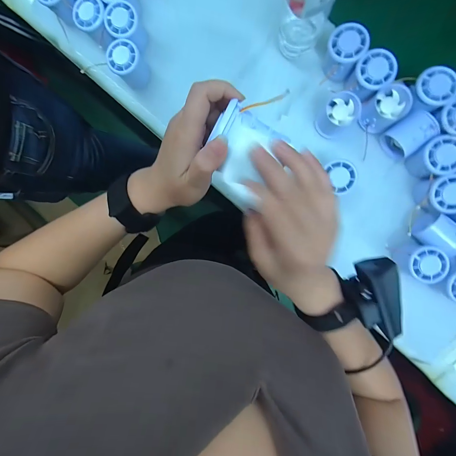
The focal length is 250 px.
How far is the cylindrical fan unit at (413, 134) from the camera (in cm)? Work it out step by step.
Endpoints: (385, 152), (434, 116)
Physical size ~ 9.5 cm
Size in the image = sqrt((434 - 385)**2 + (152 - 116)**2) = 61 px
Depth = focal length * physical size / size in the image = 250 * 9.5 / 61 = 38.9 cm
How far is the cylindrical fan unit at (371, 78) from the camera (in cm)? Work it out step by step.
Endpoints: (392, 54), (354, 93)
Physical size ~ 8.6 cm
Size in the image = sqrt((392 - 354)**2 + (93 - 54)**2) = 54 px
Depth = focal length * physical size / size in the image = 250 * 8.6 / 54 = 39.8 cm
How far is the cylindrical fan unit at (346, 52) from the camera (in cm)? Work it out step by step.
Endpoints: (364, 26), (325, 76)
Physical size ~ 9.9 cm
Size in the image = sqrt((364 - 325)**2 + (76 - 26)**2) = 63 px
Depth = focal length * physical size / size in the image = 250 * 9.9 / 63 = 39.3 cm
